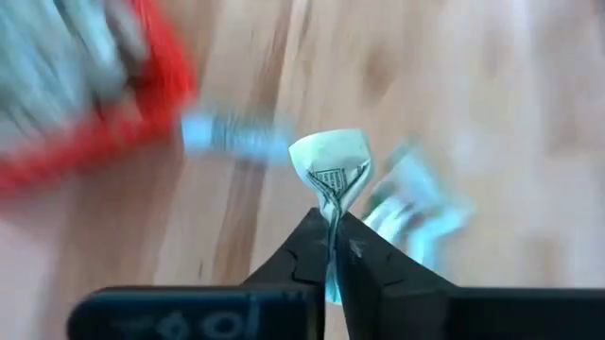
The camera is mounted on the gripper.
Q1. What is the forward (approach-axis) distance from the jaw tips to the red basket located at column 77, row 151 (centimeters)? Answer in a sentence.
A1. Along the gripper's pointing direction, the red basket located at column 77, row 151 lies ahead of the fingertips by 3.2 centimetres.

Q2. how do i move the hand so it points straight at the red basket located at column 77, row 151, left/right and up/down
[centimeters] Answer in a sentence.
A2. The end effector points straight at the red basket located at column 77, row 151 after shifting 11.1 centimetres to the left and 1.8 centimetres up.

